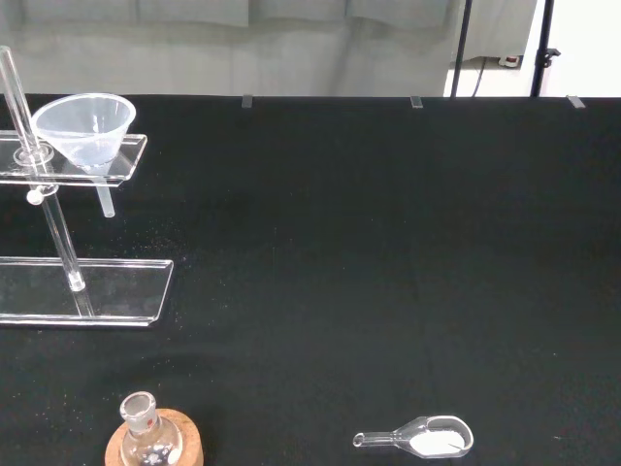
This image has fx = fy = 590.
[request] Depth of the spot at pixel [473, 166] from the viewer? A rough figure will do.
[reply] 91 cm
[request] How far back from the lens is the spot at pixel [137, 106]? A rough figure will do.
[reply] 103 cm
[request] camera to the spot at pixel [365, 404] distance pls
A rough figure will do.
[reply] 58 cm
